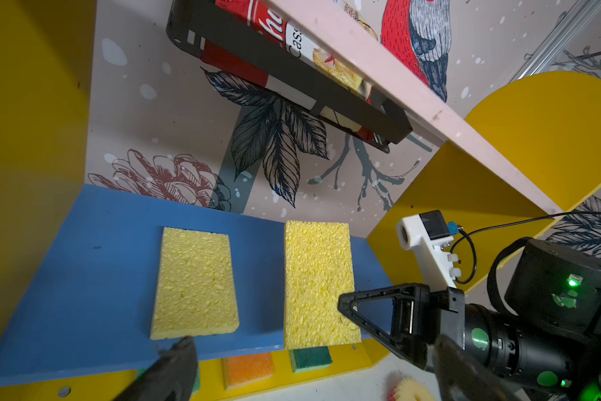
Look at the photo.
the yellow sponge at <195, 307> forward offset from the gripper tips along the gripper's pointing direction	110 mm
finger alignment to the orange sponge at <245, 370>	94 mm left; 253 mm down
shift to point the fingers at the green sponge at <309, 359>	4 mm left; 301 mm down
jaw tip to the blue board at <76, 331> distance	216 mm
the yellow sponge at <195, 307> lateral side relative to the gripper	left
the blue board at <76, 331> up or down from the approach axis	down
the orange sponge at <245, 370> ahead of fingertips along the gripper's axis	146 mm
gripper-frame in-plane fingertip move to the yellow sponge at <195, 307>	114 mm left; 100 mm down
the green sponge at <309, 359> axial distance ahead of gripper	190 mm
